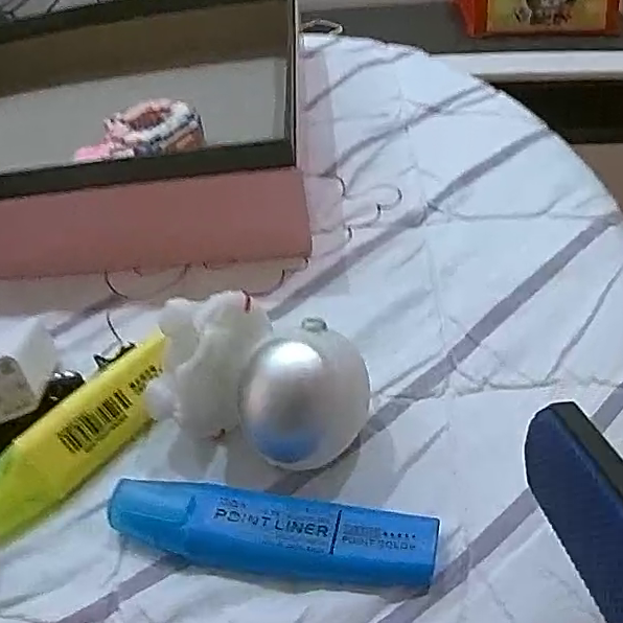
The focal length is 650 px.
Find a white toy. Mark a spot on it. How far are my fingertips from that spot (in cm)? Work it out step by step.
Where the fingertips would meet: at (256, 404), depth ~ 12.9 cm
White toy: at (214, 337), depth ~ 19.9 cm
Ahead = object depth - fingertip depth = 19.9 - 12.9 = 7.0 cm
Right of the fingertips ~ -1.2 cm
Down from the fingertips ~ -0.2 cm
Straight-line distance = sqrt(ahead**2 + right**2 + down**2) = sqrt(7.0**2 + (-1.2)**2 + (-0.2)**2) = 7.1 cm
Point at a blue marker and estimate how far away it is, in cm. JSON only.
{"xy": [209, 525], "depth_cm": 17.9}
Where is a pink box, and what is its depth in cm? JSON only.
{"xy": [12, 209], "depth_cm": 28.2}
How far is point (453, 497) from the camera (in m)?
0.18
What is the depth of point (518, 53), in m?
1.08
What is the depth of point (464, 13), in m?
1.23
